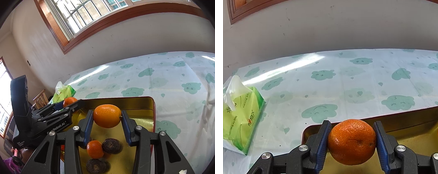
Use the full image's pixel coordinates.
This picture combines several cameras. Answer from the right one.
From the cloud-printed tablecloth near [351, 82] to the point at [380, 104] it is 3.5 in.
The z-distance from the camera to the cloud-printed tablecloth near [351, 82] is 11.6 in.
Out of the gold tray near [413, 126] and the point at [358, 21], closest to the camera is the gold tray near [413, 126].
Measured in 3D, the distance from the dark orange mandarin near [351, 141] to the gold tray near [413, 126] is 6.1 in.
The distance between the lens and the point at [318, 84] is 12.1 in.
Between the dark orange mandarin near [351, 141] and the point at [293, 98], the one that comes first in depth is the dark orange mandarin near [351, 141].
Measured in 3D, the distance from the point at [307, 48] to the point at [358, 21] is 10.0 in.
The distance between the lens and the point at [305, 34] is 20.8 in.
